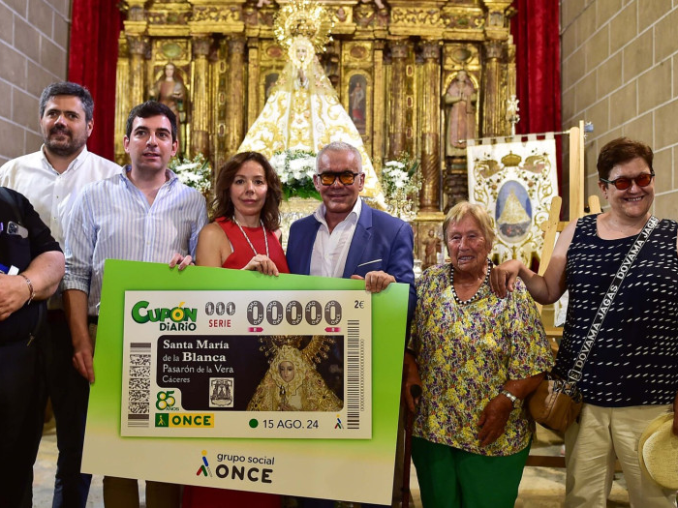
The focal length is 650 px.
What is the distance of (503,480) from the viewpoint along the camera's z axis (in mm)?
2096

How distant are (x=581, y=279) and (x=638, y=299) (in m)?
0.18

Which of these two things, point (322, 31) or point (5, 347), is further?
point (322, 31)

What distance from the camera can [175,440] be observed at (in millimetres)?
2041

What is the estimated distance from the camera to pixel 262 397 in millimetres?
2031

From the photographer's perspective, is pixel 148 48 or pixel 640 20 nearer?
pixel 640 20

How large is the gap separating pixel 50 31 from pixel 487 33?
498 cm

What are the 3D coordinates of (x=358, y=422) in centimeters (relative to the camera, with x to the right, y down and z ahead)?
(6, 52, 200)

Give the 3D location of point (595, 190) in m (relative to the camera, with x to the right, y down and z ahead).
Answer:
(2.69, -0.67, 6.78)

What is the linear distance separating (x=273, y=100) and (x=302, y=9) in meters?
1.36

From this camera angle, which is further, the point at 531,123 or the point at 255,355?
the point at 531,123

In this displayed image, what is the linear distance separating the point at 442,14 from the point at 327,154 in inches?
244

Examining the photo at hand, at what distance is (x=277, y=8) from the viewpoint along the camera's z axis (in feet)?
25.7

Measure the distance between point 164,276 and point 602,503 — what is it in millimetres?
1595

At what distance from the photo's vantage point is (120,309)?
81.1 inches

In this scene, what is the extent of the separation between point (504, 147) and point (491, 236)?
176 inches

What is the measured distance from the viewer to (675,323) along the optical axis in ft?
6.72

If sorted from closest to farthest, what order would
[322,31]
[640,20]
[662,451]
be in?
1. [662,451]
2. [640,20]
3. [322,31]

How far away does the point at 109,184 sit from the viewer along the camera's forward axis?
2397mm

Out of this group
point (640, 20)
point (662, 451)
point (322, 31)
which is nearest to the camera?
point (662, 451)

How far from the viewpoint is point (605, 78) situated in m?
6.46

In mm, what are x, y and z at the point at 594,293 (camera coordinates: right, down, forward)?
(821, 128, 2076)

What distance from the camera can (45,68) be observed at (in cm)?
721
